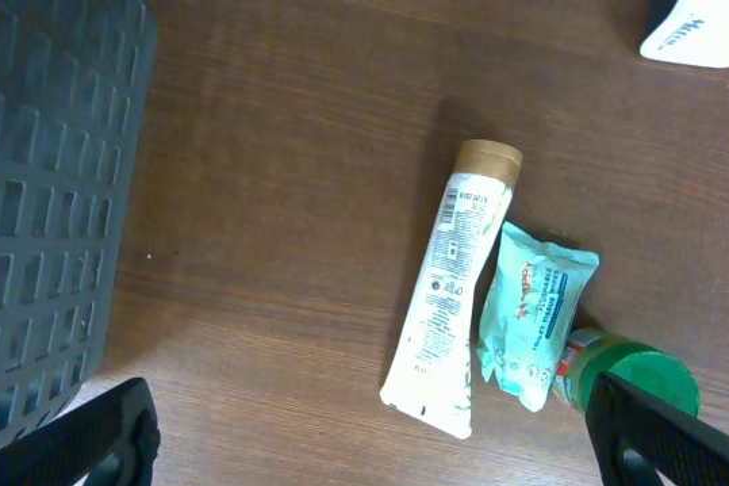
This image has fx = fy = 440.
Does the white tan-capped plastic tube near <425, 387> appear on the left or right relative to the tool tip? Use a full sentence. To reach the white tan-capped plastic tube near <425, 387>, the hand has to go right.
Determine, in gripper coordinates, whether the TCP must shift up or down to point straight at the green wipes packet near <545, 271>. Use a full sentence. In the gripper's own frame, the vertical direction toward the green wipes packet near <545, 271> is down.
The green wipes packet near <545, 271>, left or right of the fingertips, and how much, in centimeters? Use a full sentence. The side-to-side move that centers the gripper on the green wipes packet near <545, 271> is 12.5 cm right.
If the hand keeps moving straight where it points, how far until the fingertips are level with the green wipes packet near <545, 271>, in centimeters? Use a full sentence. Along the tool axis, the green wipes packet near <545, 271> sits beyond the tool tip by 20.9 cm.
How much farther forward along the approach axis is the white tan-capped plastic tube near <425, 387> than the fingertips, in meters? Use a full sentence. For the fingertips to be even with the white tan-capped plastic tube near <425, 387>, the arm must advance 0.175 m.
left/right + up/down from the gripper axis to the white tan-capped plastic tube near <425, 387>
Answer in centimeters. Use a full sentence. Aligning the claw with the white tan-capped plastic tube near <425, 387> in the gripper's own frame takes 3.8 cm right and 16.6 cm down.
